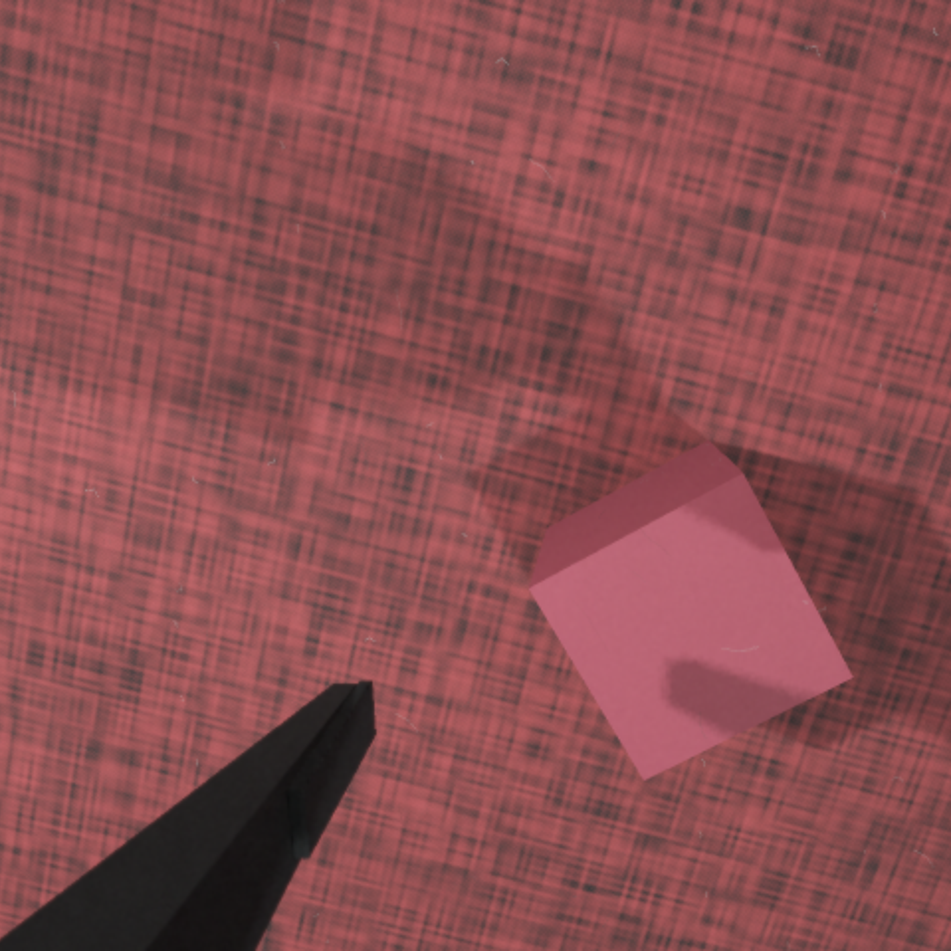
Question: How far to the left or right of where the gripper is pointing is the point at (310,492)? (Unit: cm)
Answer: Close to 10.0 centimetres to the left.

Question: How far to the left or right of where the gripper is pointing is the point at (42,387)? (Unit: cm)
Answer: Close to 17.9 centimetres to the left.

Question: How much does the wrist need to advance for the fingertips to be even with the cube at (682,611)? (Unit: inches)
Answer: About 2.1 inches.

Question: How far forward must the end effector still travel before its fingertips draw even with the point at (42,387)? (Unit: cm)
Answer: It's 11.0 centimetres.

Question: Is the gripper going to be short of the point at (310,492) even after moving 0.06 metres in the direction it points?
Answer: Yes.

